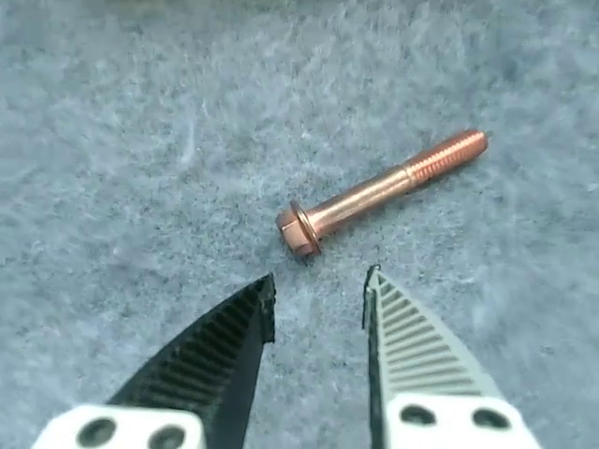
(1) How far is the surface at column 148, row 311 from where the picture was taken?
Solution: about 14.9 cm
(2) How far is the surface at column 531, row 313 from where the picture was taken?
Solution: about 14.8 cm
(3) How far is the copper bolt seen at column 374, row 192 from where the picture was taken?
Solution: about 13.8 cm
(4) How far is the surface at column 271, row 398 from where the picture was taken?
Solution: about 15.1 cm
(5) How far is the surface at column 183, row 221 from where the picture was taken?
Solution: about 14.7 cm
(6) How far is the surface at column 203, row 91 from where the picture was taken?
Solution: about 14.4 cm
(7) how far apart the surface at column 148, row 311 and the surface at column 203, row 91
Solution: about 7.9 cm
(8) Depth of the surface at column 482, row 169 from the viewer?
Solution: about 14.5 cm
